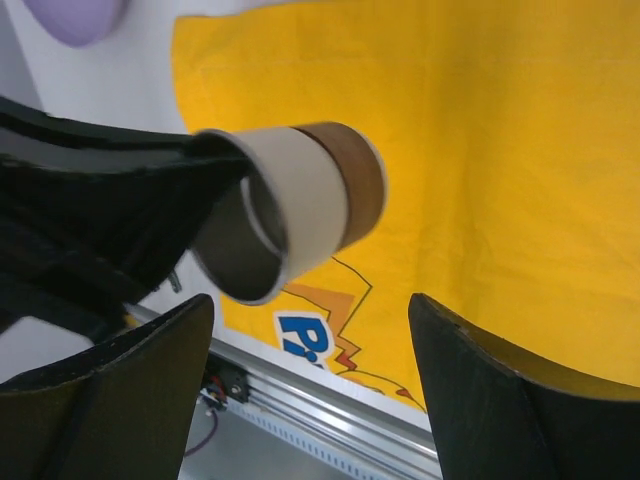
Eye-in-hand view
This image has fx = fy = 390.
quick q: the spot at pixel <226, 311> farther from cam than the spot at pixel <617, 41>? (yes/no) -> yes
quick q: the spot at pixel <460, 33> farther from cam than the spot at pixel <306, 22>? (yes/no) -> no
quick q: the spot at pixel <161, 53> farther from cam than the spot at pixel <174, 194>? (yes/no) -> yes
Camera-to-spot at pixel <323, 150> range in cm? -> 16.8 cm
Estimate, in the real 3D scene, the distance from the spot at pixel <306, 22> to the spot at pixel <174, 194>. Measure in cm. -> 21.6 cm
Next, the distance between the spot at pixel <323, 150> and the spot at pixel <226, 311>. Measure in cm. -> 41.9 cm
